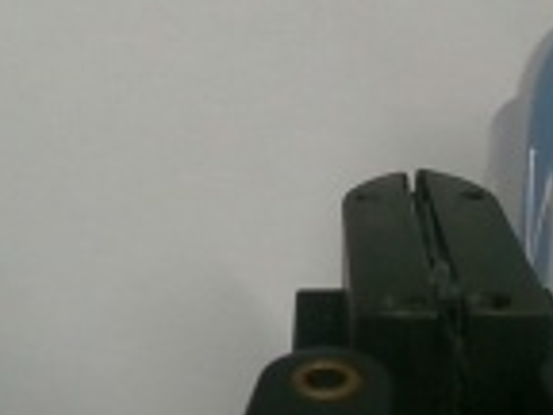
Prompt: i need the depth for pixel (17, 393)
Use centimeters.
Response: 16.4 cm from the camera.

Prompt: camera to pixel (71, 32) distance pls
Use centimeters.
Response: It's 20.3 cm away.

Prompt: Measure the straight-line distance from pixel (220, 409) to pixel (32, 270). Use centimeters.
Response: ~5.0 cm

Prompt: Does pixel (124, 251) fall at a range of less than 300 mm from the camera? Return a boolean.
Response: true

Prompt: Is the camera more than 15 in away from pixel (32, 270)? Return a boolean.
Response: false

